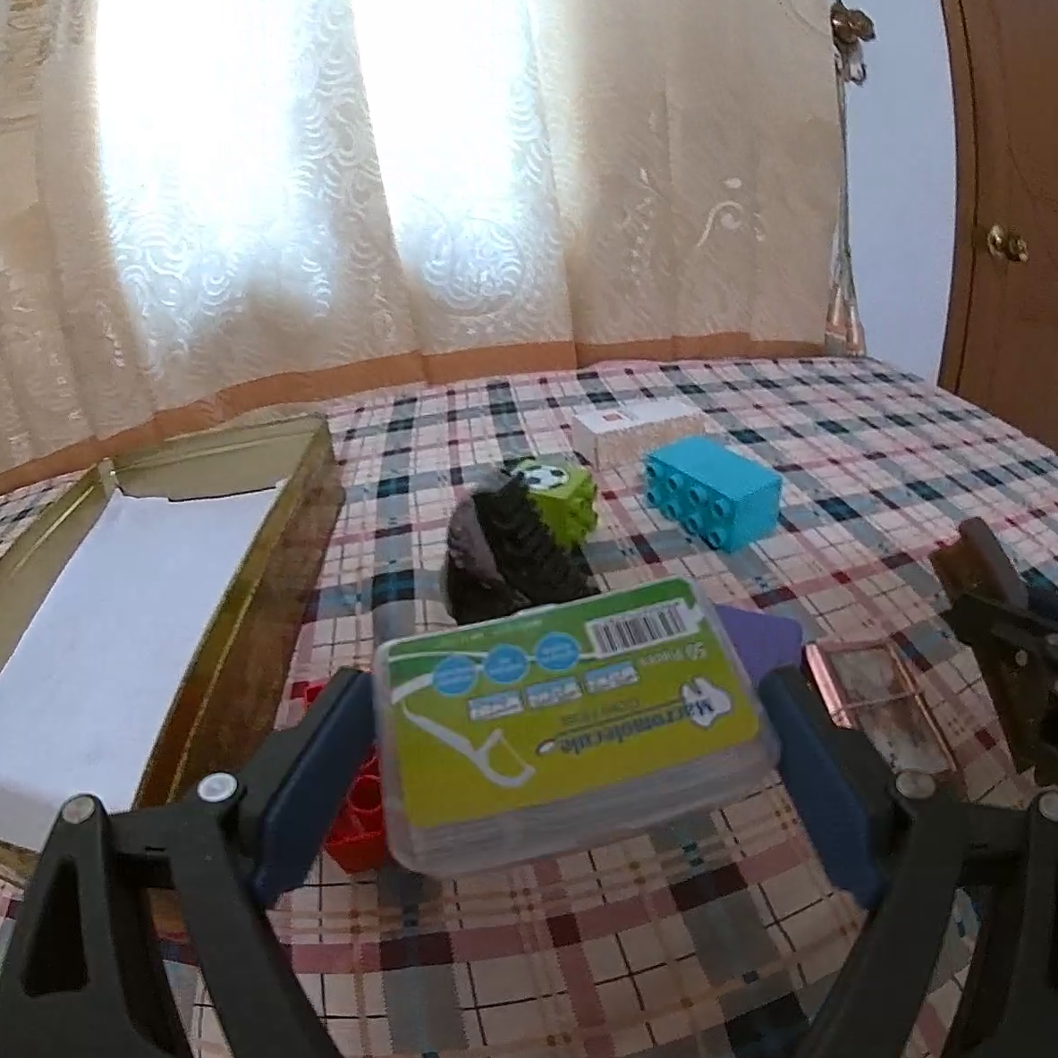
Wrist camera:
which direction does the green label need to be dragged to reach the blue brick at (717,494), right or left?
right

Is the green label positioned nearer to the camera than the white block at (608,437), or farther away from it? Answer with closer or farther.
closer

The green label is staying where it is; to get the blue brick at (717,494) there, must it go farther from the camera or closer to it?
closer

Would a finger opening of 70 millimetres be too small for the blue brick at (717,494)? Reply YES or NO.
NO

